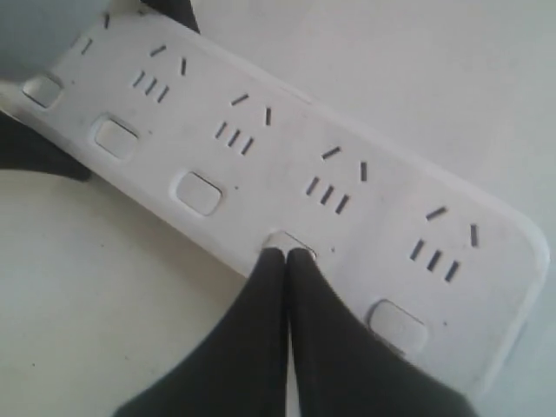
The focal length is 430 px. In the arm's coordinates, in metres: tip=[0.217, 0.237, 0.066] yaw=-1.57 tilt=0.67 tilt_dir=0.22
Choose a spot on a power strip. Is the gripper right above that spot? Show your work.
Power strip: at (248, 165)
Going straight down, the gripper lands at: (295, 312)
Gap right in the image ≈ -0.013 m
Gap up in the image ≈ 0.049 m
Image right, in the arm's axes = (cos(yaw), sin(yaw)) = (cos(-1.57), sin(-1.57)) = (0.001, -1.000)
Image up, in the arm's axes = (-sin(yaw), cos(yaw)) = (1.000, 0.001)
Move = gap right × image right + gap up × image up = -0.013 × (0.001, -1.000) + 0.049 × (1.000, 0.001) = (0.049, 0.013) m
Target = tip + move = (0.217, 0.237) + (0.049, 0.013) = (0.266, 0.250) m
Distance to move = √(0.049² + 0.013²) = 0.051 m
Lined up (within 0.02 m)? 0.051 ≥ 0.02, so no
